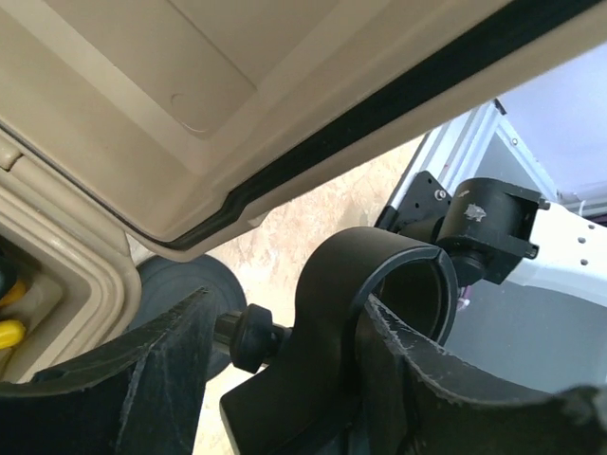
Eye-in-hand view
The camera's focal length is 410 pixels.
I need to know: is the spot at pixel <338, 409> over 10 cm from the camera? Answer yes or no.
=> yes
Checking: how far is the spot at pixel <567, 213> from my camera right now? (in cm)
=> about 33.3 cm
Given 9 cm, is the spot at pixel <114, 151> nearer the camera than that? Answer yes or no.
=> no
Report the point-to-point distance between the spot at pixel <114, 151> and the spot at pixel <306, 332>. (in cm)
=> about 9.5 cm
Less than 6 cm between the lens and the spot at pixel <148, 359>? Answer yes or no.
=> no
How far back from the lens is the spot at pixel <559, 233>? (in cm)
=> about 32.4 cm
